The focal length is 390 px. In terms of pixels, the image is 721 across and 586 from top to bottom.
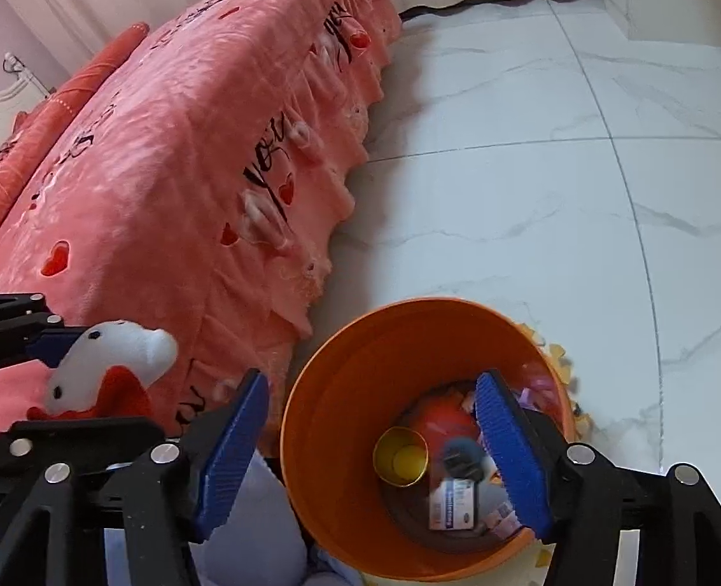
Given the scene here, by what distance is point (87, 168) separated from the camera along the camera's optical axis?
420 mm

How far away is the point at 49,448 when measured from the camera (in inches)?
3.44

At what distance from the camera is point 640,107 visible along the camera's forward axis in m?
0.726

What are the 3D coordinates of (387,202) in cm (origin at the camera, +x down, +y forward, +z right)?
(-20.8, 88.5, 6.1)

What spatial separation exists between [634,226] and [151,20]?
2.223 m

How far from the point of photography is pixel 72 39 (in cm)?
149.0

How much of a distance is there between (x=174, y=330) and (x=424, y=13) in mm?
1657

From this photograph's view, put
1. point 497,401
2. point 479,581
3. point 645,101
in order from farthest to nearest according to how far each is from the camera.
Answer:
point 645,101, point 479,581, point 497,401

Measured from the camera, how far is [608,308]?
1.881 feet

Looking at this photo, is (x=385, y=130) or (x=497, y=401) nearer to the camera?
(x=497, y=401)

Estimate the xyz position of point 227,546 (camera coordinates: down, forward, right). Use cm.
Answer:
(25.6, 31.8, -13.4)

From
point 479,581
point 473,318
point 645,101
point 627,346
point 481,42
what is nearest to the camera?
point 473,318

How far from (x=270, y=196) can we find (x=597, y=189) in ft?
2.091

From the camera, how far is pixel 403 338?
14.20 inches

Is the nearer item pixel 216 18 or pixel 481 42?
pixel 216 18

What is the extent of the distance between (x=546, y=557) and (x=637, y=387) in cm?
29.5

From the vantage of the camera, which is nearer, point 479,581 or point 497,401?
point 497,401

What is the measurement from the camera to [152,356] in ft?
0.428

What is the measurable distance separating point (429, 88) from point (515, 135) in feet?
1.208

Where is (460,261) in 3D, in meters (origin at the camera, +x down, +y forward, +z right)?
(-0.060, 0.739, 0.192)

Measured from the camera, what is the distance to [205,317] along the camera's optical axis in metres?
0.469

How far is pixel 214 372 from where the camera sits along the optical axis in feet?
1.558

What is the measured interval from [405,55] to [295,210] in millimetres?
951
